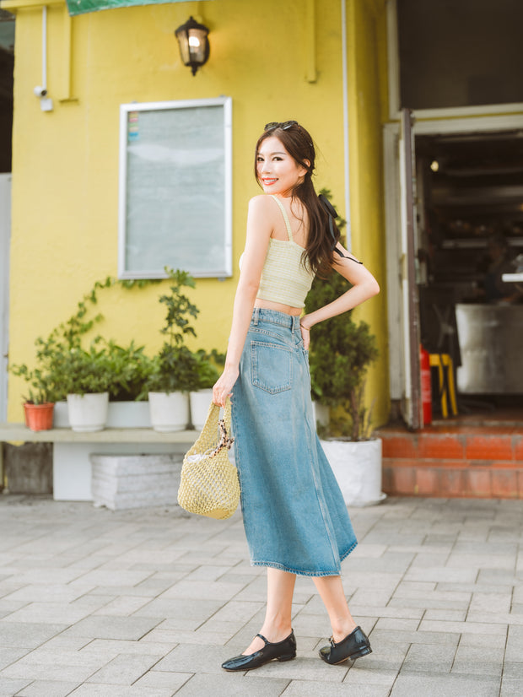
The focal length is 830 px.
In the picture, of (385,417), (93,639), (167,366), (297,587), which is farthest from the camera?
(385,417)

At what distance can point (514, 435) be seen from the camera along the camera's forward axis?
5668 mm

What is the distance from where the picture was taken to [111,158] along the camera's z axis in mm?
6312

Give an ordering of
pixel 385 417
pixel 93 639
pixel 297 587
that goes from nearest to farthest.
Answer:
pixel 93 639 < pixel 297 587 < pixel 385 417

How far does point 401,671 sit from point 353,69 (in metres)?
4.52

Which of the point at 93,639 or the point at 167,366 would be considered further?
the point at 167,366

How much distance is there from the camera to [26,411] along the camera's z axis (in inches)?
222

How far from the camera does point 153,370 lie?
18.5ft

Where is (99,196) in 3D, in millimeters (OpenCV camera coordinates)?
(-1234, -1163, 6328)

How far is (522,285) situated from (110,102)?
416 cm

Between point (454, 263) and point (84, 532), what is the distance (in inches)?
284

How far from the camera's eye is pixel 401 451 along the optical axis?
19.2ft

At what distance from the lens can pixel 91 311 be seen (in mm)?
6320

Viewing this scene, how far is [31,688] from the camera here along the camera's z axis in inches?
97.5

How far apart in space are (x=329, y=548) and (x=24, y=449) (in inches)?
161

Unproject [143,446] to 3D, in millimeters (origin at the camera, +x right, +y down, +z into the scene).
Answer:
(-825, 689, 5805)

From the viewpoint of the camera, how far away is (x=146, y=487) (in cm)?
553

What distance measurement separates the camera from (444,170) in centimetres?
1105

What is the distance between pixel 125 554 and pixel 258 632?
57.6 inches

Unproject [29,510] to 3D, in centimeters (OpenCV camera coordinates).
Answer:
(-154, 108, 550)

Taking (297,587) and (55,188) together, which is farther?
(55,188)

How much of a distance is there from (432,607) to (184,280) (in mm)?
2984
